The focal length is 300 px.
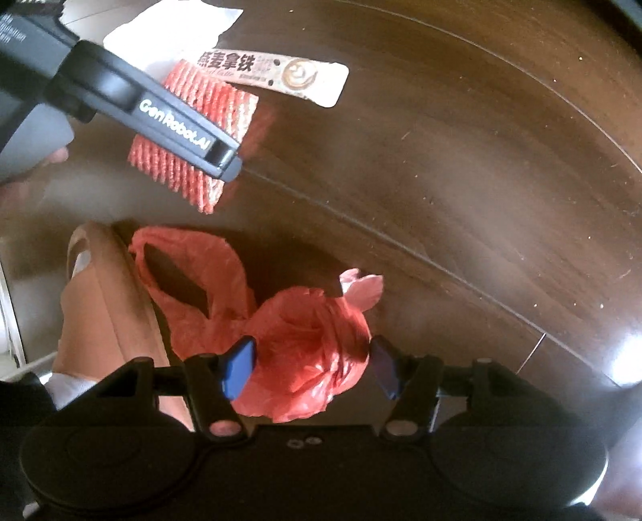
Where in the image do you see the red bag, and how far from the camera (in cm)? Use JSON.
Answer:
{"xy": [304, 344], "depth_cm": 13.2}

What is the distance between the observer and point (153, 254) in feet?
0.69

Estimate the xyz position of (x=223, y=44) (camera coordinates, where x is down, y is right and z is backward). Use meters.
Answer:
(-0.163, -0.065, -0.162)

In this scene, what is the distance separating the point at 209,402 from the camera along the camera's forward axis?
6.5 cm

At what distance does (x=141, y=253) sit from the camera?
0.20m

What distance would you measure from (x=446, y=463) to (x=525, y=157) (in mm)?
160

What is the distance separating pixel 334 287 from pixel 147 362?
11.5 cm

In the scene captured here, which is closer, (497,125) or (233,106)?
(497,125)

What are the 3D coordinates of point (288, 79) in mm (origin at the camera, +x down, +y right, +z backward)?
(-116, -16, -153)

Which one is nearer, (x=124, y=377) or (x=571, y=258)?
(x=124, y=377)

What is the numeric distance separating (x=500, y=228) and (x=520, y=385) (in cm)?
10.3

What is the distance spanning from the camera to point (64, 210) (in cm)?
25.6

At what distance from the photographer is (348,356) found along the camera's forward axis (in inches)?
5.16

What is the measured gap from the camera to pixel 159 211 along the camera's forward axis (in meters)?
0.20

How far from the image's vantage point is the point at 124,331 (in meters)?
0.18

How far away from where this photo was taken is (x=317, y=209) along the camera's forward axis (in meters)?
0.17

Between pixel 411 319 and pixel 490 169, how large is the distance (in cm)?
9.7
